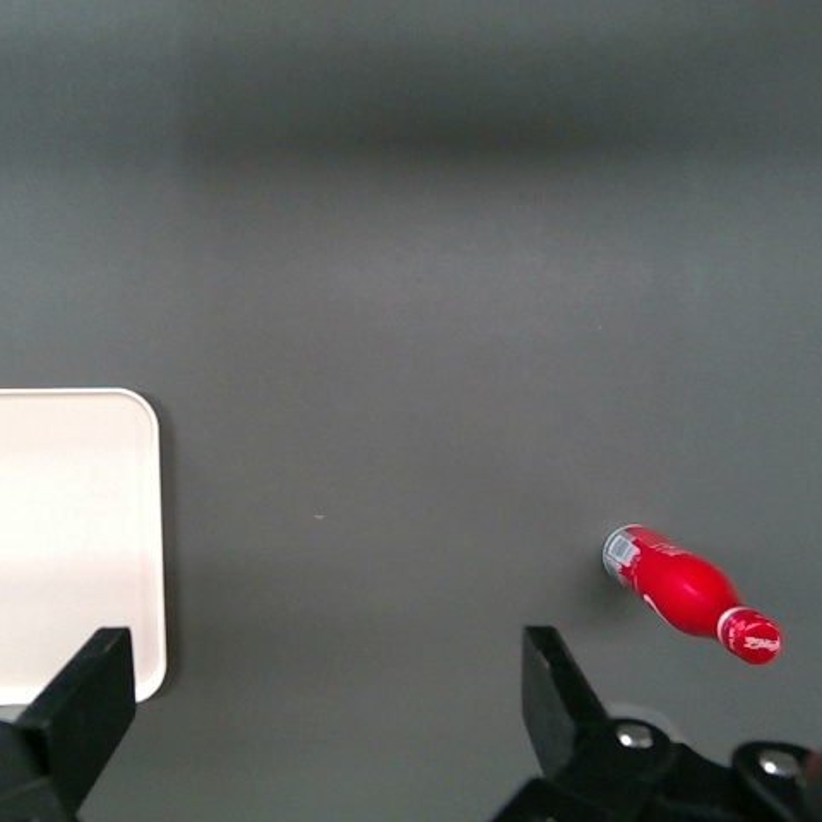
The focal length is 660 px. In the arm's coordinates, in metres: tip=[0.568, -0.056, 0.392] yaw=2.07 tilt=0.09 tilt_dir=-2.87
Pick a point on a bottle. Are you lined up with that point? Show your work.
Bottle: at (684, 586)
Spot straight below the gripper: (344, 454)
Error right in the picture ≈ 0.227 m
Error up in the picture ≈ -0.081 m
Picture right, in the arm's axes = (cos(yaw), sin(yaw)) = (cos(2.07), sin(2.07)) = (-0.479, 0.878)
Picture up, in the arm's axes = (-sin(yaw), cos(yaw)) = (-0.878, -0.479)
Move = error right * picture right + error up * picture up = 0.227 * (-0.479, 0.878) + (-0.081) * (-0.878, -0.479) = (-0.038, 0.238) m
New position = tip + move = (0.568, -0.056) + (-0.038, 0.238) = (0.530, 0.182) m
Length of the move = sqrt((-0.038)^2 + 0.238^2) = 0.241 m
Lined up (within 0.02 m)? 0.241 >= 0.02, so no
